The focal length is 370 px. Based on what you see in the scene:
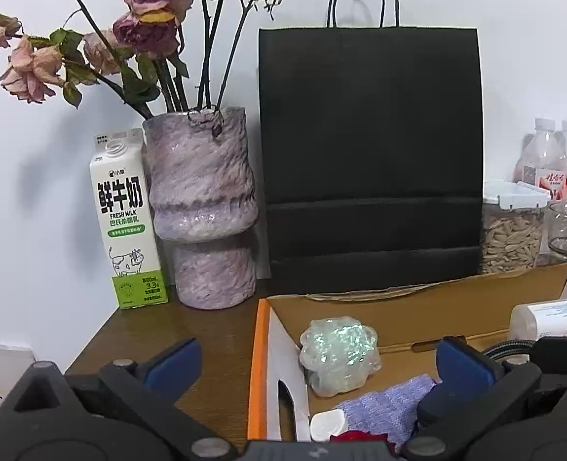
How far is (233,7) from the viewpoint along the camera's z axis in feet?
1.481

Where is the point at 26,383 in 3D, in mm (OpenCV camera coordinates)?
(-70, 39, 74)

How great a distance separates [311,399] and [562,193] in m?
0.476

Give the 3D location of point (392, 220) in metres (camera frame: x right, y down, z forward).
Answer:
(0.125, -0.012, 0.413)

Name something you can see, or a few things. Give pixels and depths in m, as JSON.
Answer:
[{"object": "milk carton", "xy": [128, 222], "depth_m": 0.449}, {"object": "orange-edged cardboard box", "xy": [257, 363], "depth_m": 0.223}, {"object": "black paper bag", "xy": [370, 156], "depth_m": 0.398}, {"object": "white bottle", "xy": [557, 319], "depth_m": 0.232}, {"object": "purple cloth", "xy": [385, 407], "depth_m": 0.247}]

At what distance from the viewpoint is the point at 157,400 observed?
2.99 inches

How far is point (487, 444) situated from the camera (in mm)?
51

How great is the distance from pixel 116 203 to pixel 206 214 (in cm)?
13.2

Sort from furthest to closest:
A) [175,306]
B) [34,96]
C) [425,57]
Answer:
[175,306] > [425,57] > [34,96]

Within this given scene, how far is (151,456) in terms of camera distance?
0.053 metres

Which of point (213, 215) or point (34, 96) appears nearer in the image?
point (34, 96)

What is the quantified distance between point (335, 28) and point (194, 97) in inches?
6.91

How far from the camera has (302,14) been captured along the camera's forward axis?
1.485 feet

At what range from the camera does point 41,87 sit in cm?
29.4

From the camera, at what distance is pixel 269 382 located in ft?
0.722

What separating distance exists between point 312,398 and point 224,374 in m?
0.093

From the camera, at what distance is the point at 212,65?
47.2 centimetres

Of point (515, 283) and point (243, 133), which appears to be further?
point (243, 133)
